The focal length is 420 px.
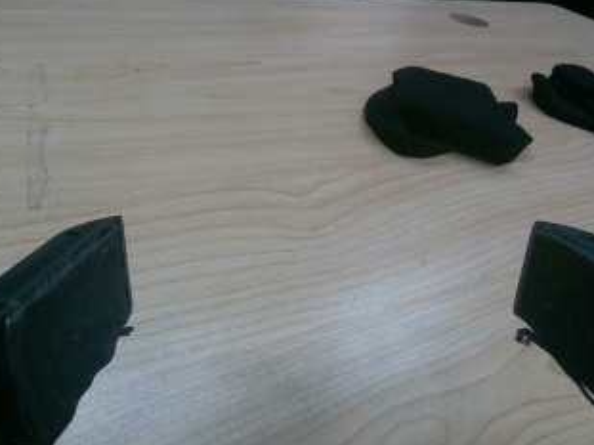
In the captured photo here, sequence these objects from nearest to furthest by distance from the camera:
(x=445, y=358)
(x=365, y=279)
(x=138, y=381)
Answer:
(x=138, y=381) < (x=445, y=358) < (x=365, y=279)

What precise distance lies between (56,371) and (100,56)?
29.3 cm

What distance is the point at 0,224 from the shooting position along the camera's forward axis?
16.8 centimetres

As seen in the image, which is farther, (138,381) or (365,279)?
(365,279)

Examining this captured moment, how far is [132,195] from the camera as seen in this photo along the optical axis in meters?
0.193

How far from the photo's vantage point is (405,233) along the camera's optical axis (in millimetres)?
201

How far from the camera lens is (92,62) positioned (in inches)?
11.32

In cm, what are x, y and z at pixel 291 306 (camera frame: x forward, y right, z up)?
(16.0, -0.2, -3.2)

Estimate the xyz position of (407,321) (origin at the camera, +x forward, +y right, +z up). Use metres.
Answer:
(0.163, 0.043, -0.039)

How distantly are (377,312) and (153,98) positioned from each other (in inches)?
7.69

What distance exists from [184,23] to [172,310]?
0.312 metres

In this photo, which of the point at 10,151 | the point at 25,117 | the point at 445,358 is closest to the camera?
the point at 445,358

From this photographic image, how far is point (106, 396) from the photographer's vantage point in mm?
125

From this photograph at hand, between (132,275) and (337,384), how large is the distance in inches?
3.41

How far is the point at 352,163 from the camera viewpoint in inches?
9.46

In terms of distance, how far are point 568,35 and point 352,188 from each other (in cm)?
49.6

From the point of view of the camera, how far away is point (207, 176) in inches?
8.33

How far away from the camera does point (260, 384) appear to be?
5.32 inches

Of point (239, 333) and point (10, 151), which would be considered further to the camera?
point (10, 151)

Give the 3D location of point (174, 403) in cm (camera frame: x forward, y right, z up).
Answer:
(12.6, -3.8, -5.6)

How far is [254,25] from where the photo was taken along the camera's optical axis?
1.289ft

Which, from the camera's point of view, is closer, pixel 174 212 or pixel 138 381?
pixel 138 381

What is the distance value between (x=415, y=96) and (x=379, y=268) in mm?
124
